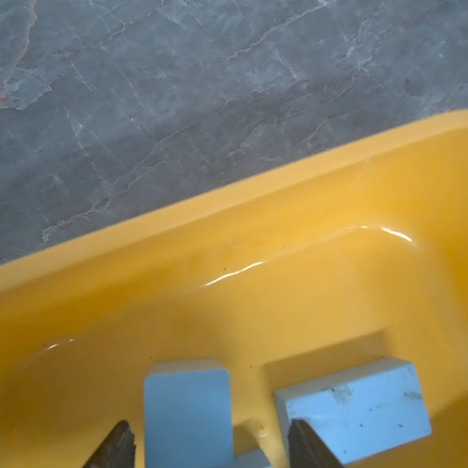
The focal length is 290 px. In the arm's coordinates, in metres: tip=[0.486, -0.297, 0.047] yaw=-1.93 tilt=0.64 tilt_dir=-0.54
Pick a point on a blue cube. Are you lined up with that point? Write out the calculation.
Blue cube: at (186, 418)
Where the gripper would land if it went straight down: (209, 422)
Error right in the picture ≈ -0.008 m
Error up in the picture ≈ 0.001 m
Picture right, in the arm's axes = (cos(yaw), sin(yaw)) = (cos(-1.93), sin(-1.93)) = (-0.352, -0.936)
Picture up, in the arm's axes = (-sin(yaw), cos(yaw)) = (0.936, -0.352)
Move = error right × picture right + error up × picture up = -0.008 × (-0.352, -0.936) + 0.001 × (0.936, -0.352) = (0.004, 0.007) m
Goal = tip + move = (0.486, -0.297) + (0.004, 0.007) = (0.490, -0.290) m
Length of the move = √(0.004² + 0.007²) = 0.008 m
Lined up (within 0.02 m)? 0.008 < 0.02, so yes
